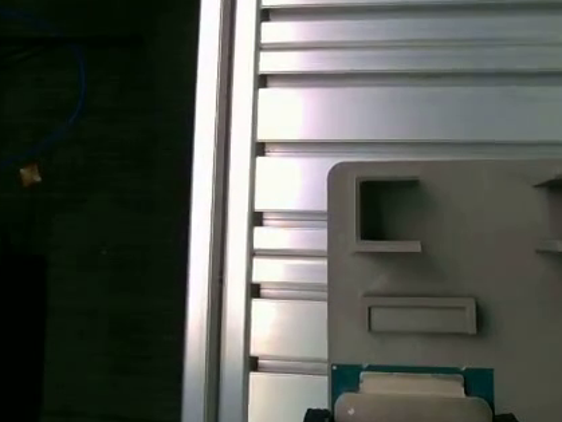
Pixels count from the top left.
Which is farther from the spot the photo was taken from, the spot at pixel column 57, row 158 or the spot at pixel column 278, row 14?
That would be the spot at pixel column 57, row 158.
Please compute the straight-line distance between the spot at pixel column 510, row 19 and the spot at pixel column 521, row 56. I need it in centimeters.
approx 2 centimeters
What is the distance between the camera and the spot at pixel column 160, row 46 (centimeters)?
128 centimeters.
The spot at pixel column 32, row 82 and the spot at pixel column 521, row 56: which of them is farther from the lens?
It would be the spot at pixel column 32, row 82.
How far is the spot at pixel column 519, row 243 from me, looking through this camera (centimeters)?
Somewhere near 27 centimeters.
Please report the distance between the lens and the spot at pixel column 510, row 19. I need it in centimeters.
Estimated at 28 centimeters.
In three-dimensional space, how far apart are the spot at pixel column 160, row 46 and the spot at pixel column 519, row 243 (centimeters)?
About 117 centimeters, straight-line.
